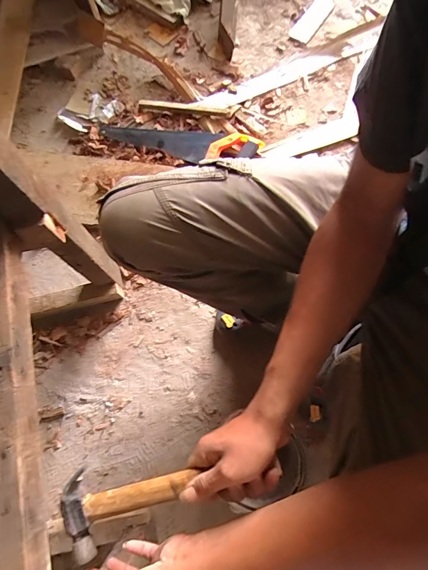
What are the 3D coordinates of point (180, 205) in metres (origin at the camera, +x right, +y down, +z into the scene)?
(-0.041, -0.098, 0.403)

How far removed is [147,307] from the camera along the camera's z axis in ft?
2.535

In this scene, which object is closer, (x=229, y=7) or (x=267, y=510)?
(x=267, y=510)

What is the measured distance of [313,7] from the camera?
1032 millimetres

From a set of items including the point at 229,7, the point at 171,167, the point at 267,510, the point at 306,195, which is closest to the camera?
the point at 267,510

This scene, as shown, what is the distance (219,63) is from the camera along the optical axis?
97.7cm

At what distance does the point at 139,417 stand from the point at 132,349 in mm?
146

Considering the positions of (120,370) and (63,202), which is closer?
(120,370)

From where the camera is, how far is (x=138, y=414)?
704mm

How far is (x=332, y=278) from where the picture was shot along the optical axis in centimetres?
34.2

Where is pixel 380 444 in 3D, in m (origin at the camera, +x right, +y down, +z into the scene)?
(0.181, 0.174, 0.357)

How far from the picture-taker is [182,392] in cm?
71.6

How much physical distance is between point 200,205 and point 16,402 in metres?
0.310

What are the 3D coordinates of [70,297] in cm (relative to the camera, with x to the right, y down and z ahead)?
(-31.5, 2.7, 72.1)

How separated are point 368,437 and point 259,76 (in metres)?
0.993

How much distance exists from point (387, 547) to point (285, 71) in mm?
1100

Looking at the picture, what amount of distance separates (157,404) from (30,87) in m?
0.926

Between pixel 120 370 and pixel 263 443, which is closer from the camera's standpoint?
pixel 263 443

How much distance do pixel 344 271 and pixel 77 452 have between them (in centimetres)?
65.1

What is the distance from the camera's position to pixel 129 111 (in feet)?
3.073

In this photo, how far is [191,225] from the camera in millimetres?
409

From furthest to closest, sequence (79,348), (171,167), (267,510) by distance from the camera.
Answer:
(171,167) > (79,348) > (267,510)

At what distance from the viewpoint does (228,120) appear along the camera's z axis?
0.904 meters
